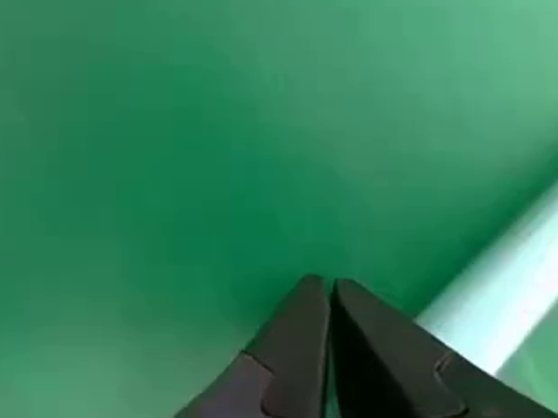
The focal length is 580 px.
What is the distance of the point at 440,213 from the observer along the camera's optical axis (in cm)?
11.0

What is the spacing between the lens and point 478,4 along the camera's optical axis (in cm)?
10.3

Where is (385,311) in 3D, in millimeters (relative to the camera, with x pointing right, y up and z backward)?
(16, -16, -90)

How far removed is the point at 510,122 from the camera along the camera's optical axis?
4.26 inches

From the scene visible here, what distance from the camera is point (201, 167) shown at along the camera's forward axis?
10.1 cm

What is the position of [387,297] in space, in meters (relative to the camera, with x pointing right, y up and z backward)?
(0.021, -0.017, -0.111)

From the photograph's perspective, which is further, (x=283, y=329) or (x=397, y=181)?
(x=397, y=181)

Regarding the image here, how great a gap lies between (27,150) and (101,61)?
0.019 metres

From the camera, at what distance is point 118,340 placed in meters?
0.105

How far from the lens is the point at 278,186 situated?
104 millimetres

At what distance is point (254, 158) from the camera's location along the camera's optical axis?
0.336ft

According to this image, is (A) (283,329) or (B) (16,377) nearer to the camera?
(A) (283,329)

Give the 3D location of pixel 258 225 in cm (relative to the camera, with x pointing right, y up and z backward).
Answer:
(-0.4, -0.3, -10.5)

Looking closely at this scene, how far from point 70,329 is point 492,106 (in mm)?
87

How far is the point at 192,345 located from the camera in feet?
0.352

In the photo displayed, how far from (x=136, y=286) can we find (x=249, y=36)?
0.048m

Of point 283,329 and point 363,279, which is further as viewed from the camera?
point 363,279

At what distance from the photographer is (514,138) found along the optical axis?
0.109 meters

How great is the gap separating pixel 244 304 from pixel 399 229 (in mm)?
32

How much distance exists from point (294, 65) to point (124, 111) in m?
0.030

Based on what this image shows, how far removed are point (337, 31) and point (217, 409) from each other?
6.7cm
